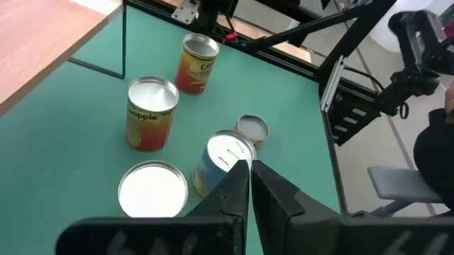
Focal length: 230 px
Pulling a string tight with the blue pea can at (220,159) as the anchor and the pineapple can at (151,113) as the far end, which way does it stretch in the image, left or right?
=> left
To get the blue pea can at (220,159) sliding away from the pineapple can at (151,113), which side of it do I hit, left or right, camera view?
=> left
